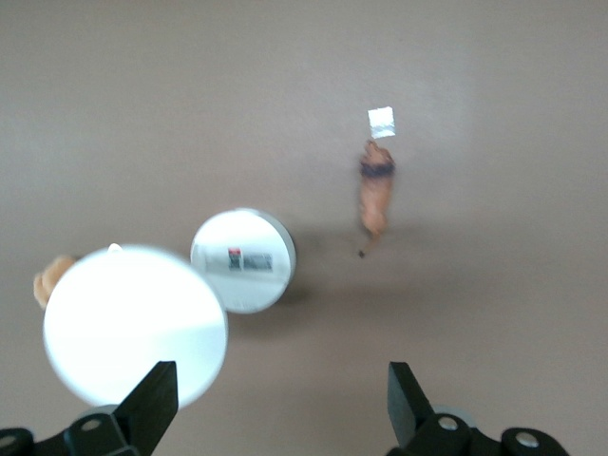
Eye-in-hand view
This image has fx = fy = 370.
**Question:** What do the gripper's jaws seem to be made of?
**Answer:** They look like black metal or hard plastic with round bolts.

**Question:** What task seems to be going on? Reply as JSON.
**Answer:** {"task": "picking up or sorting small objects with a gripper"}

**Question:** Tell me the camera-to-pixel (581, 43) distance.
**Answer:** 0.369 m

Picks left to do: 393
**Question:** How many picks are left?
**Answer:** 393 picks

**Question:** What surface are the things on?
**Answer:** They are on a plain, smooth, grey-beige surface.

